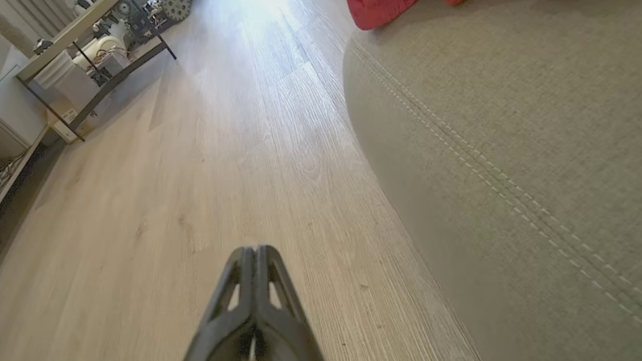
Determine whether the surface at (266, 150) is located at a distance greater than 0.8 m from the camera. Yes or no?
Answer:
Yes
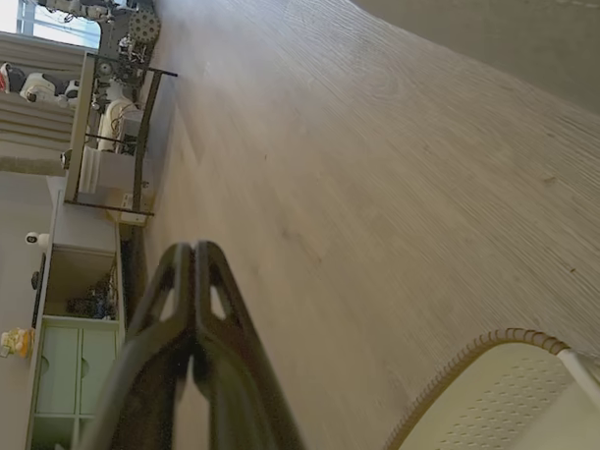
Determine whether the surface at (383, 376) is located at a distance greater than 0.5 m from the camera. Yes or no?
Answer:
Yes
